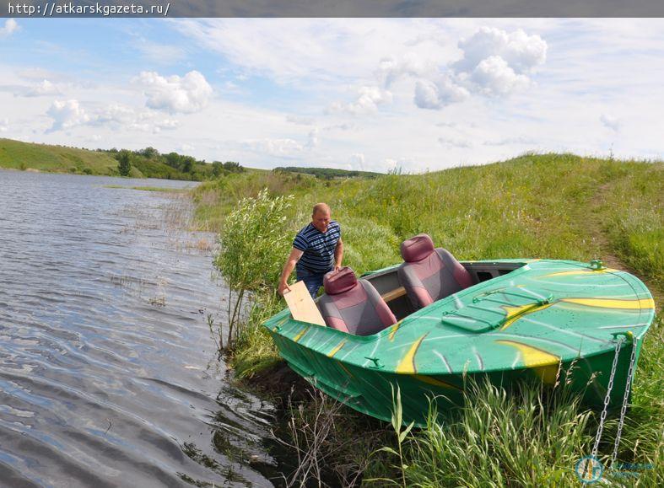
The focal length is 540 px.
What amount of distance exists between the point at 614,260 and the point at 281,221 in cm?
704

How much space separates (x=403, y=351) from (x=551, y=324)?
128cm

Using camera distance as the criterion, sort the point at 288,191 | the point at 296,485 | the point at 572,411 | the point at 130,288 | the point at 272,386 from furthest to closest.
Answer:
the point at 288,191 > the point at 130,288 > the point at 272,386 > the point at 296,485 > the point at 572,411

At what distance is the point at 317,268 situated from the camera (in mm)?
7895

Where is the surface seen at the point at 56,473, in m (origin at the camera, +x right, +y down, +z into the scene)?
(-2.72, 2.27, 5.36)

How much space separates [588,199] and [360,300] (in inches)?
473

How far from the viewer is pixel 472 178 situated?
18.0 m

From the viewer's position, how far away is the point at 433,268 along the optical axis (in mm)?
6973

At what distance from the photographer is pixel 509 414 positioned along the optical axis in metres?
4.06

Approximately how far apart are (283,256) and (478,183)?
9.47 metres

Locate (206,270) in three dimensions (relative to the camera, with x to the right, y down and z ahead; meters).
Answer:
(-3.65, 0.76, 15.74)

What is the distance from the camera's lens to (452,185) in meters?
17.1

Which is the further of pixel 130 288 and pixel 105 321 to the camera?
pixel 130 288

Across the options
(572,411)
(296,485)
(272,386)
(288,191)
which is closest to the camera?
(572,411)

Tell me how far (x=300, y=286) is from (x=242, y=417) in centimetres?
177

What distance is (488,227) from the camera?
1293cm

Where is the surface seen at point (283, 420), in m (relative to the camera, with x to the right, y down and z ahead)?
(-0.59, 2.16, 6.63)

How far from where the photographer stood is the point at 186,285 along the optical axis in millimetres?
13695

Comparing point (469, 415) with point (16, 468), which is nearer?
point (469, 415)

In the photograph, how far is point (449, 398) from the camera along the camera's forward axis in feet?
14.4

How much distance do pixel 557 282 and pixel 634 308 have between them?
93 centimetres

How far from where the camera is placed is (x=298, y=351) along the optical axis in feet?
20.0

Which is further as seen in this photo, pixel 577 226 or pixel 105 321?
pixel 577 226
